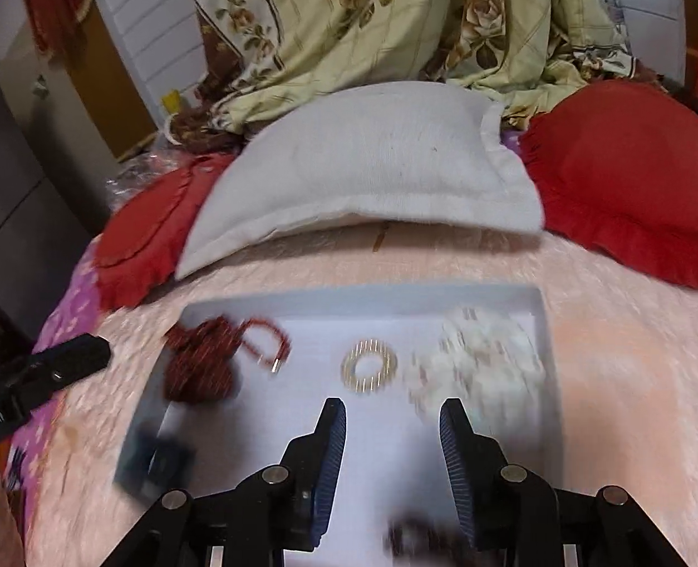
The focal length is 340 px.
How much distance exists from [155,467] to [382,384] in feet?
0.70

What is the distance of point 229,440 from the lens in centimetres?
24.4

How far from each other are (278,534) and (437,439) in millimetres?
161

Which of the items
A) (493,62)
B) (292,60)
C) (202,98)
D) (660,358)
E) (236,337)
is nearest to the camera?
(660,358)

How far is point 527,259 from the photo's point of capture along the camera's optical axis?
0.26 m

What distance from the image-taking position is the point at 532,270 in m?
0.25

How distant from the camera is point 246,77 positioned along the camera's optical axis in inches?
30.50

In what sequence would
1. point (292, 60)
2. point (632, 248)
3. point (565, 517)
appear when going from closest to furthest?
1. point (565, 517)
2. point (632, 248)
3. point (292, 60)

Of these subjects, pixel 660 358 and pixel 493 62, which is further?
pixel 493 62

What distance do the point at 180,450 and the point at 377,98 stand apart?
40.1 centimetres

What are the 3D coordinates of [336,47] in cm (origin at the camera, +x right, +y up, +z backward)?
(-4.6, 55.7, -66.9)

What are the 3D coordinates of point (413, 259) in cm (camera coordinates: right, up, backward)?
(5.9, 2.3, -31.6)

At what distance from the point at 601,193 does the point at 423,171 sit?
0.568ft

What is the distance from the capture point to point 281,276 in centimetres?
36.5

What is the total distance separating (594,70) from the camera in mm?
522

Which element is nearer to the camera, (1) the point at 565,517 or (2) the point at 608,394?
(1) the point at 565,517

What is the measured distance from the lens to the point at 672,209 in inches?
7.70

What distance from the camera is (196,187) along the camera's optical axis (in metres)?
0.48

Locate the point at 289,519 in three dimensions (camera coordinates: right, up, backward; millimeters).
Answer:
(-15, -50, -61)

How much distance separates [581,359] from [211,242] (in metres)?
0.39

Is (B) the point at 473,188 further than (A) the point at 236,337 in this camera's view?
No

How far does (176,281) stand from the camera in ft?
1.44

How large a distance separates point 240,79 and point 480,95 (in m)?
0.66
